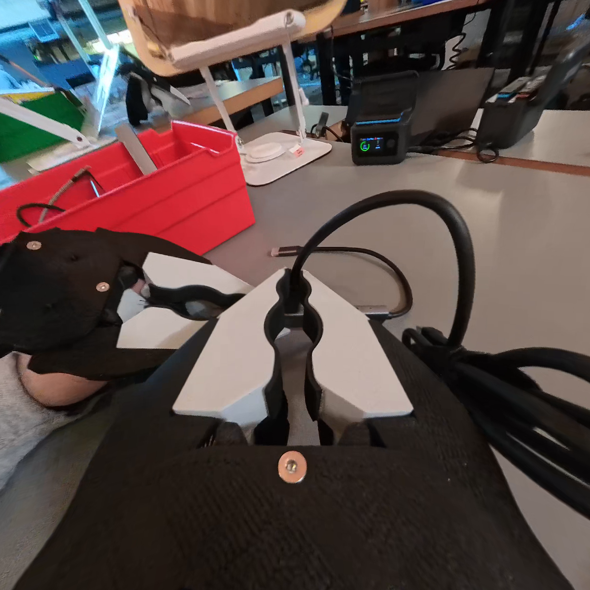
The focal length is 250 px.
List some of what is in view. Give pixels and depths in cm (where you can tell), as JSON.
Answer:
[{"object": "red bin", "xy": [178, 198], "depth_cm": 24.3}, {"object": "black cable plug", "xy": [292, 287]}]

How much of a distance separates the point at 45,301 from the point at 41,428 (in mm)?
99

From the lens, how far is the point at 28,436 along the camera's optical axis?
0.157 metres

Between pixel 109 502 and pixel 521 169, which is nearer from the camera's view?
pixel 109 502

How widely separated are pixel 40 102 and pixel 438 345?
108.9cm

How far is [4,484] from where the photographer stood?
16.6 cm

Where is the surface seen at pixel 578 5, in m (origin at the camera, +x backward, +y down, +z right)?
(-2.308, -2.700, 2.646)

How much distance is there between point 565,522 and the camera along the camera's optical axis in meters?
0.106

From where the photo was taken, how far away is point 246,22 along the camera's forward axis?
0.333 meters

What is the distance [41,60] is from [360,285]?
6.446m

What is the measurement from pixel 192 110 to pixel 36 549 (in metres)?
0.757

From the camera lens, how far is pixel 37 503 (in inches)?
6.14

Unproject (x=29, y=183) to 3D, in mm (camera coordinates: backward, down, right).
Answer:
(-312, -140, -334)

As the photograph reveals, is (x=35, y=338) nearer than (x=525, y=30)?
Yes

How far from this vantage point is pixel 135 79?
0.611m

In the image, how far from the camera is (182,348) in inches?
3.28

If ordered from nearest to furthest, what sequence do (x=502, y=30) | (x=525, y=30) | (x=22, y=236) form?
(x=22, y=236)
(x=502, y=30)
(x=525, y=30)

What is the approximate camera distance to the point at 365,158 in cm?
35.8
